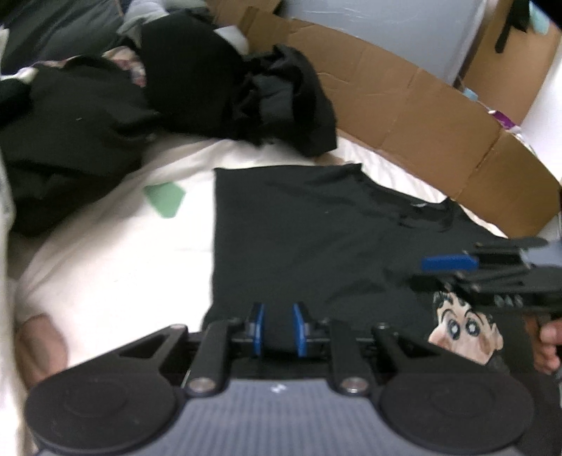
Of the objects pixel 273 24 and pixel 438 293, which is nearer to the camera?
pixel 438 293

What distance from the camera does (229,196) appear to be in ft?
0.873

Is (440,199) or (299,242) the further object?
(440,199)

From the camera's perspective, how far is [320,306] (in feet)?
0.662

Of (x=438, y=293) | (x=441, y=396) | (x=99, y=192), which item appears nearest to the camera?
(x=441, y=396)

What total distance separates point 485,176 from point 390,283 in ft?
1.285

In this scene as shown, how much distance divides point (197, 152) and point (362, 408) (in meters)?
0.314

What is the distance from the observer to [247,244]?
9.05 inches

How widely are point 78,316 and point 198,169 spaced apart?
0.209 meters

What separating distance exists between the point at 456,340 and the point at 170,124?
1.338 feet

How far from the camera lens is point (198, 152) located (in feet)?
0.979

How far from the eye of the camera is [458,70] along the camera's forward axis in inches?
14.34

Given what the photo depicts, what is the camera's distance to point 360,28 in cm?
38.3

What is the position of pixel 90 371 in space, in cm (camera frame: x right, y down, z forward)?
(-5.2, 3.7, 5.1)

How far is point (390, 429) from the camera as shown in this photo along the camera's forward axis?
0.125ft

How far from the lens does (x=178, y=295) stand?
0.191 m

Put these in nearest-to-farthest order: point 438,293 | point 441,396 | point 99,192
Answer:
point 441,396
point 99,192
point 438,293

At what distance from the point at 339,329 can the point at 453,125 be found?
20.36 inches

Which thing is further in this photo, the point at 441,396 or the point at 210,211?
the point at 210,211

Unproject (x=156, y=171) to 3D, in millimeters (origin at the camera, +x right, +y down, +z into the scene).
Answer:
(-139, -78, 266)

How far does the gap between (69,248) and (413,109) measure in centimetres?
59.3

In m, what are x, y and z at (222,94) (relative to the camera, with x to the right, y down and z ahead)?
(-0.069, -0.182, 0.284)

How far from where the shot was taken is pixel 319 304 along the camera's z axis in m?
0.202
